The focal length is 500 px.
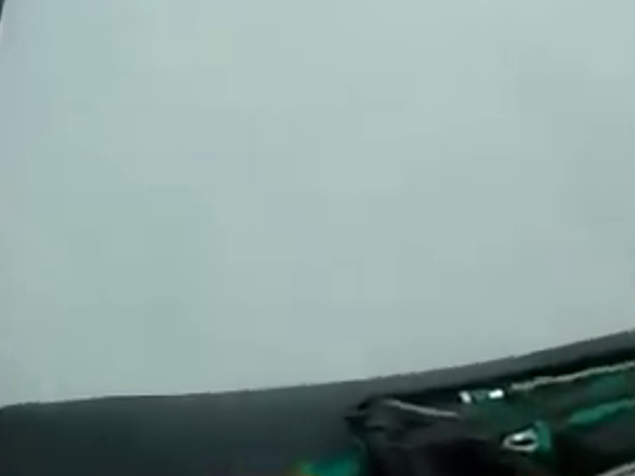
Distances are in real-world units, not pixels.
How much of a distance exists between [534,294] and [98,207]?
0.602 metres

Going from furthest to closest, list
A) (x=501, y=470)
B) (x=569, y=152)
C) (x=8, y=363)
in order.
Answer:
(x=569, y=152) → (x=8, y=363) → (x=501, y=470)

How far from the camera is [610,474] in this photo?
155 mm

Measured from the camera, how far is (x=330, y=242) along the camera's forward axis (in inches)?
25.00

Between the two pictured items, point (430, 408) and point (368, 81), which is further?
point (368, 81)

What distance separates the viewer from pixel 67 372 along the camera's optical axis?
59.2cm

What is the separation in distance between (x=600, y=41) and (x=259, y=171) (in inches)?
23.17

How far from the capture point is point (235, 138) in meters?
0.637

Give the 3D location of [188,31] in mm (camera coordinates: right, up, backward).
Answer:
(-188, 283, -644)

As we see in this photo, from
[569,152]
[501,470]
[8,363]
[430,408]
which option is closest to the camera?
[501,470]

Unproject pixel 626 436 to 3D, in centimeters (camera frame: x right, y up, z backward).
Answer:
(13.9, -9.2, -18.6)

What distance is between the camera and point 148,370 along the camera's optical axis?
23.74 inches

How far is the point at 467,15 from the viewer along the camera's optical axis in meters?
0.676

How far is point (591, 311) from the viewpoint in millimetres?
654

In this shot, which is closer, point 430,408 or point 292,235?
point 430,408

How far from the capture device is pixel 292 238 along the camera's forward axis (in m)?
0.632

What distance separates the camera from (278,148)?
0.640 metres

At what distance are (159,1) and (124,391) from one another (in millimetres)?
531

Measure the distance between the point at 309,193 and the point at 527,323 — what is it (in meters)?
0.346

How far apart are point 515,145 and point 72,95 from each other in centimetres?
62.9

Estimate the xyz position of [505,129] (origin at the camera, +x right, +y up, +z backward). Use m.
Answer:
(0.262, 0.158, -0.666)

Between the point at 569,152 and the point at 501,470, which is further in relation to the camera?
the point at 569,152

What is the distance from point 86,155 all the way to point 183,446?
42.6 centimetres
